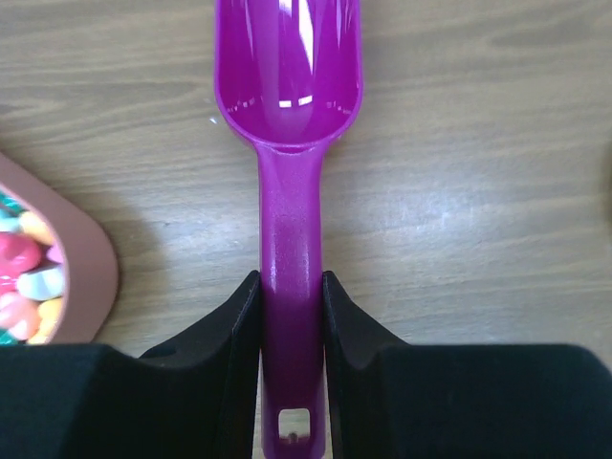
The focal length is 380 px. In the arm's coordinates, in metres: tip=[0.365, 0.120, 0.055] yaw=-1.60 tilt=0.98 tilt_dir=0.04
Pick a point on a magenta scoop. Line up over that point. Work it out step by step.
Magenta scoop: pixel (288, 66)
Going straight down, the gripper lands at: (293, 281)
Error right in the image ≈ -0.001 m
Error up in the image ≈ 0.089 m
Image right, in the arm's axes = (cos(yaw), sin(yaw)) = (cos(-1.60), sin(-1.60)) = (-0.029, -1.000)
Image up, in the arm's axes = (-sin(yaw), cos(yaw)) = (1.000, -0.029)
Move = error right × image right + error up × image up = -0.001 × (-0.029, -1.000) + 0.089 × (1.000, -0.029) = (0.089, -0.002) m
New position = tip + move = (0.365, 0.120) + (0.089, -0.002) = (0.454, 0.118) m
Distance to move = √(0.089² + (-0.002)²) = 0.089 m
Lined up already (within 0.02 m)? 0.089 ≥ 0.02, so no
